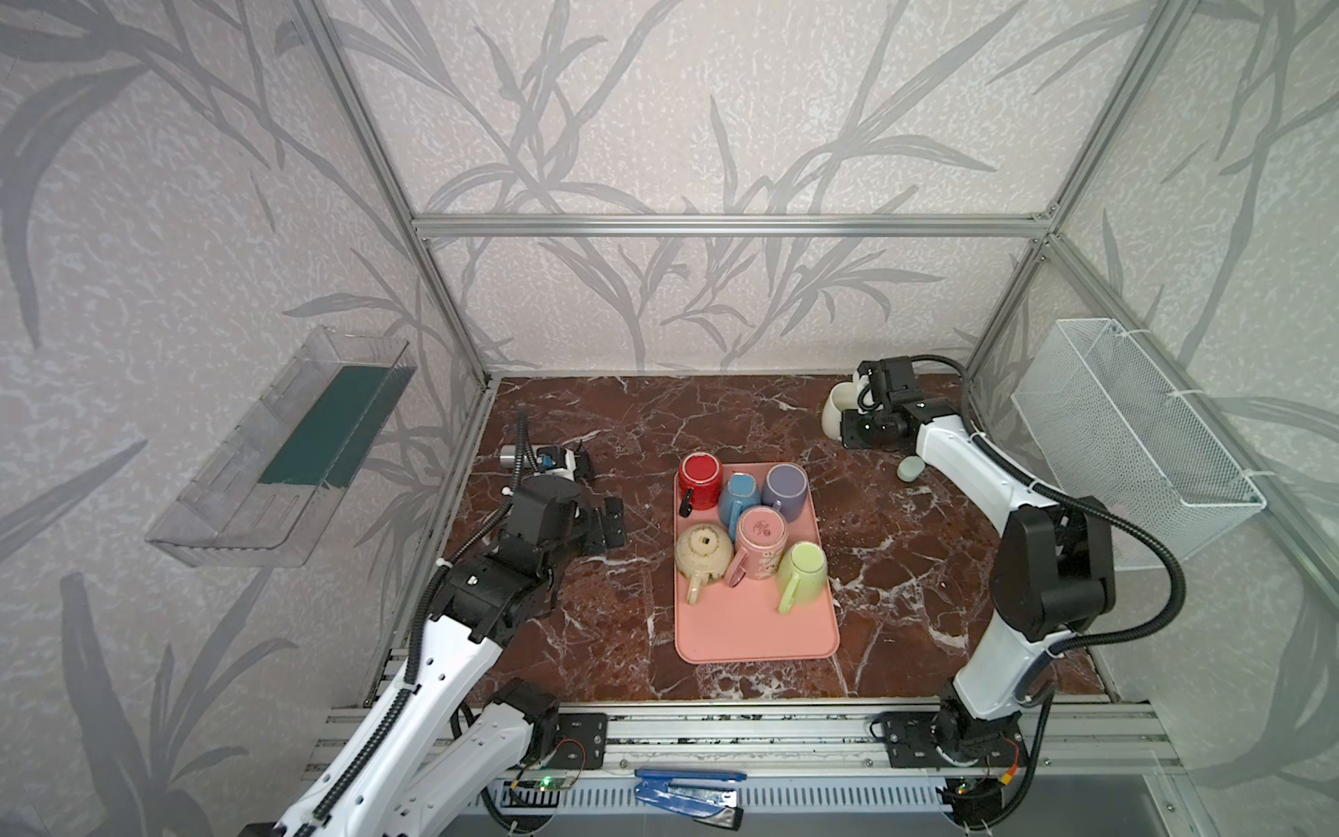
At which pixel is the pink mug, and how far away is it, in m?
(761, 526), 0.856 m
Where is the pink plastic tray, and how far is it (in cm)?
(805, 528), 98.2 cm
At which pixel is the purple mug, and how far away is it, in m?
(786, 483), 0.946 m
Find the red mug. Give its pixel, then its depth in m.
(700, 471), 0.961 m
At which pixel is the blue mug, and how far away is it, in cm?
(740, 489), 91.0 cm
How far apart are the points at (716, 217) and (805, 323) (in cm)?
33.8
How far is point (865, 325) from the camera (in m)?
1.186
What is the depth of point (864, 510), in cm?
100.8
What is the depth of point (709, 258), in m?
1.052
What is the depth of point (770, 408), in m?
1.184
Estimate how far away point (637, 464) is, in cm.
107.8
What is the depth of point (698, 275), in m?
1.083
